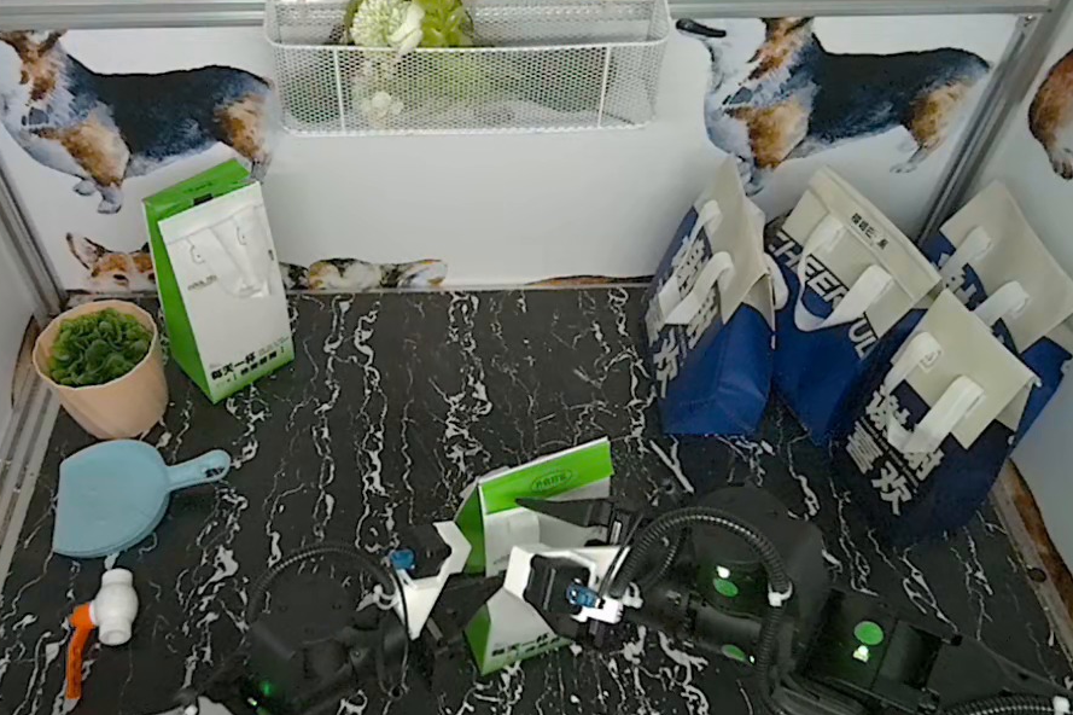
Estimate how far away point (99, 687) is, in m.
0.902
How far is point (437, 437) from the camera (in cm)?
108.1
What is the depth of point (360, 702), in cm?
88.5
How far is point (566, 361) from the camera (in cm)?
117.3
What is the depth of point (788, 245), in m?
1.049
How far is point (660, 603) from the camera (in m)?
0.598
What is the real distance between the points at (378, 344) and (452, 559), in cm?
54.1
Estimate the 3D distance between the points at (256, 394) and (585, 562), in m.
0.654
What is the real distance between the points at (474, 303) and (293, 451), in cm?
32.7
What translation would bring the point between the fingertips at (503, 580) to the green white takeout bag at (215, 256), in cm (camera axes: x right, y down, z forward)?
-29.9, -30.5, 18.3
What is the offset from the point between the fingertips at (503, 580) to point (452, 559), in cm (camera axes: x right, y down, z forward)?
-4.6, -3.9, -10.2
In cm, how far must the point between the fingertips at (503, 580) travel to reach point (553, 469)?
11.9
